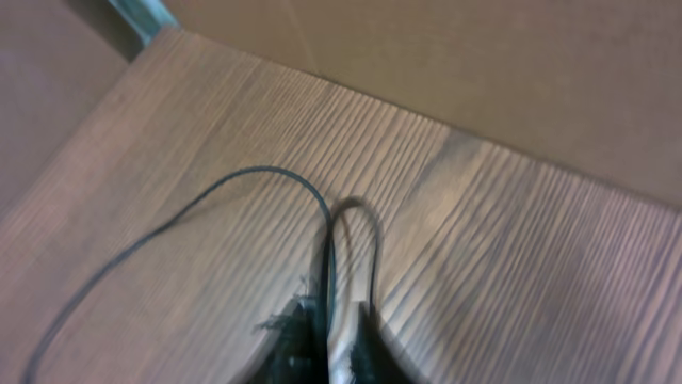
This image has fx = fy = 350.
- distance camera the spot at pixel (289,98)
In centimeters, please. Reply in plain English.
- In camera coordinates, the spot at pixel (289,98) has a depth of 34.5 centimeters.
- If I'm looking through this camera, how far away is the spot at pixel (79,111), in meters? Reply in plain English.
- The distance between the lens and the spot at pixel (79,111) is 0.385 meters.
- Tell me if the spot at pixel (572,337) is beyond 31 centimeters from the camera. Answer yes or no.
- No.
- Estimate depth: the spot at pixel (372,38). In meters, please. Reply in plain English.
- From where the picture was taken, the spot at pixel (372,38) is about 0.250 meters away.
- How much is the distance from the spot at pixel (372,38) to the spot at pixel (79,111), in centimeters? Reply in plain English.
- The estimated distance from the spot at pixel (79,111) to the spot at pixel (372,38) is 34.4 centimeters.
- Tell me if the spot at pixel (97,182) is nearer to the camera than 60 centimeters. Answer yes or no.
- Yes.
